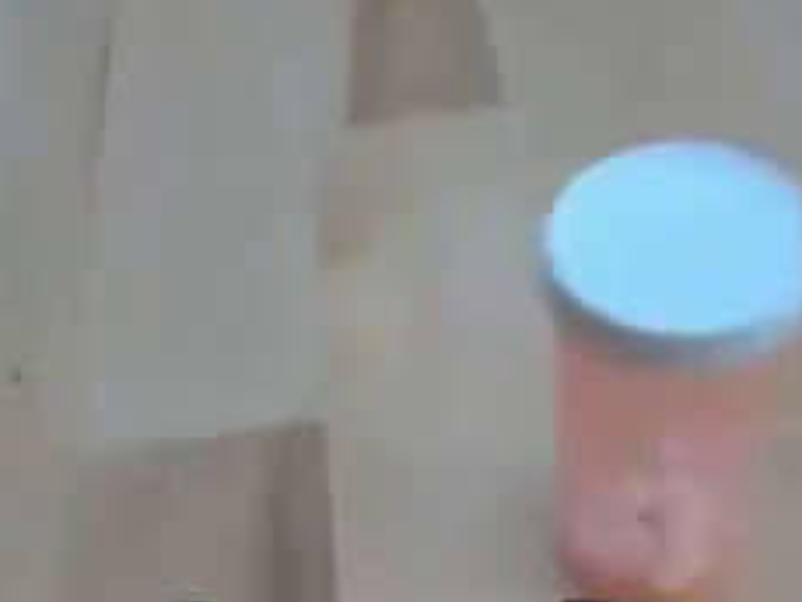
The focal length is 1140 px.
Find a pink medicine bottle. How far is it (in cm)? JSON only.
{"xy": [681, 222], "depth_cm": 11.3}
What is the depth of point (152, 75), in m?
0.249
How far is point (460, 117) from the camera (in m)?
0.223
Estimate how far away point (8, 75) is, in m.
0.258
